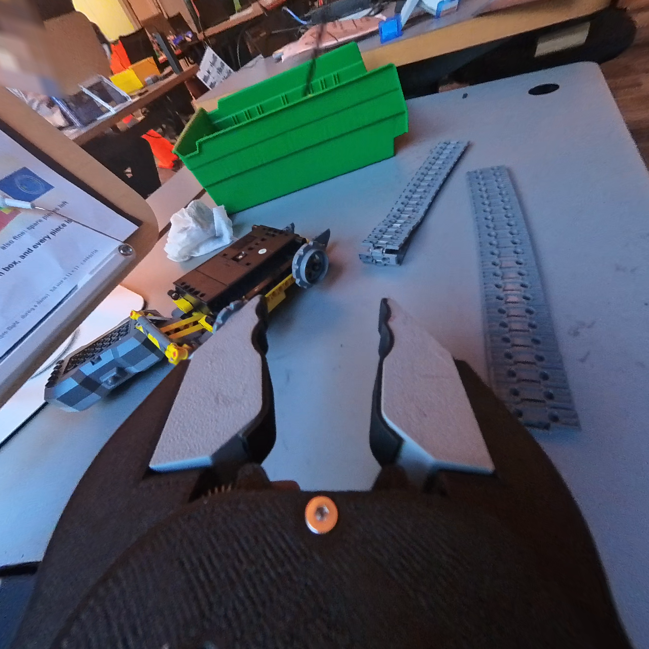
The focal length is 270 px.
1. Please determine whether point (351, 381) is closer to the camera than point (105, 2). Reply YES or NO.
YES.
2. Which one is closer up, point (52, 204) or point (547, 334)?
point (547, 334)
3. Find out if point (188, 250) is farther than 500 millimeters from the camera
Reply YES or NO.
NO.
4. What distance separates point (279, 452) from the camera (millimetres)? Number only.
184
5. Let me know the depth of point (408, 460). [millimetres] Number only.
67
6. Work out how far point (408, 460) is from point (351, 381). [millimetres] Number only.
134
